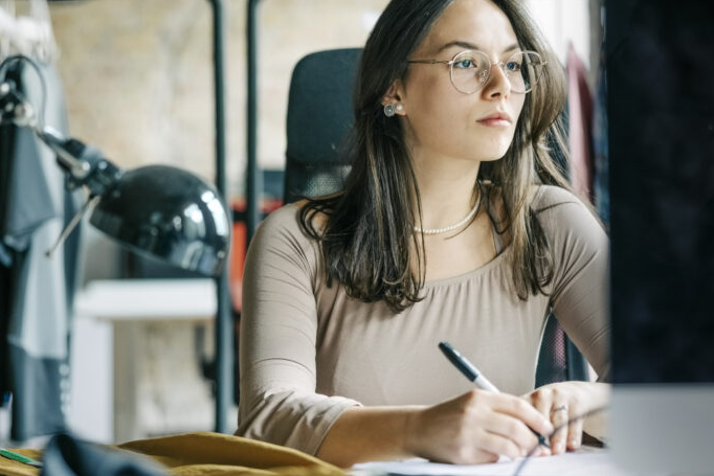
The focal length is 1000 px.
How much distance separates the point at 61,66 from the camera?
5439 mm

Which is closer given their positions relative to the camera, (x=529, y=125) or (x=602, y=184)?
(x=602, y=184)

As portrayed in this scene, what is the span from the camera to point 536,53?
1336 millimetres

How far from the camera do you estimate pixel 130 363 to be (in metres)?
3.25

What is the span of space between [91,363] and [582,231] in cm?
296

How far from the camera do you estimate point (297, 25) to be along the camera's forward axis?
18.6 feet

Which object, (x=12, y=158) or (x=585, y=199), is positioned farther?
(x=12, y=158)

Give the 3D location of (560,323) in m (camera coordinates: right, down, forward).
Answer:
(0.28, 0.12, 1.40)

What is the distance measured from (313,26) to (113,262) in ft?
6.23

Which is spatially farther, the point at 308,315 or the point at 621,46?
the point at 308,315

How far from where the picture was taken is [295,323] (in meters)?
1.23

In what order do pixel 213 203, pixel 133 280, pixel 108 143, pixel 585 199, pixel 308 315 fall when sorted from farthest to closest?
pixel 108 143, pixel 133 280, pixel 585 199, pixel 308 315, pixel 213 203

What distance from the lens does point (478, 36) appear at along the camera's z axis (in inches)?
51.9

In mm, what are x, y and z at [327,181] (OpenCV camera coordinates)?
(-45, -86, 1517)

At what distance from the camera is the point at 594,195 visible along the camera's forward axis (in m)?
2.05

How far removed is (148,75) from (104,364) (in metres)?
2.10

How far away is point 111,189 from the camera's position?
31.1 inches

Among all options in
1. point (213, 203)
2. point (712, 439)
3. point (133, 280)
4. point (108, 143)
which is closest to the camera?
point (712, 439)

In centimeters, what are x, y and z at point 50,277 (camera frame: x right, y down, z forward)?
(-67, 9, 216)

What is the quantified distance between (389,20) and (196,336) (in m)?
4.08

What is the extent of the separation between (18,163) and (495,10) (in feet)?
3.82

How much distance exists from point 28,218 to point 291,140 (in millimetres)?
826

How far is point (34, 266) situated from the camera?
2135 millimetres
